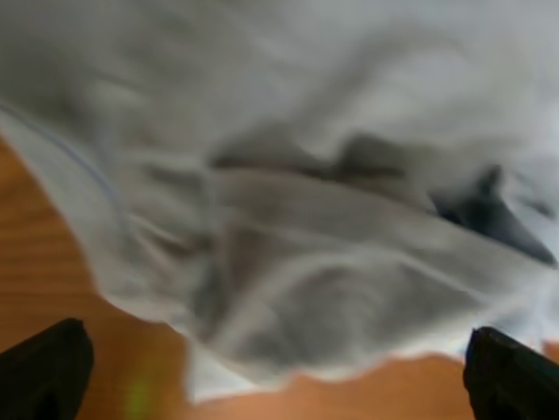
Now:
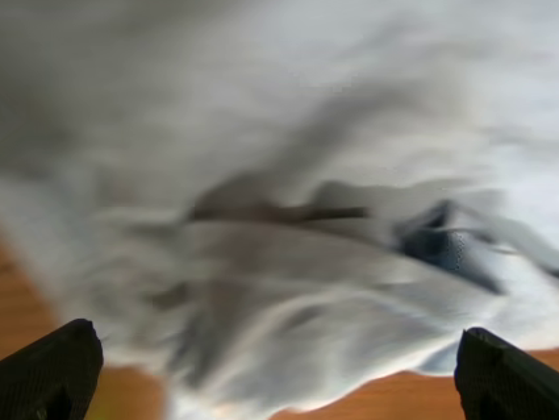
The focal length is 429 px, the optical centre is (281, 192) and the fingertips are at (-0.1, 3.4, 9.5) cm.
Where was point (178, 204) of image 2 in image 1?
[199, 150]
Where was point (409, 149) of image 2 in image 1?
[448, 100]
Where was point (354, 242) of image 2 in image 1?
[382, 199]
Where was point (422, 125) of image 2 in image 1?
[464, 73]
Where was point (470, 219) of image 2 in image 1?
[521, 186]
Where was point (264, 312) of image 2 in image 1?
[282, 267]
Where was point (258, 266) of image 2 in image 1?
[278, 219]
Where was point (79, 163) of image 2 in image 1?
[101, 102]
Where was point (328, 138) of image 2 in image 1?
[357, 84]
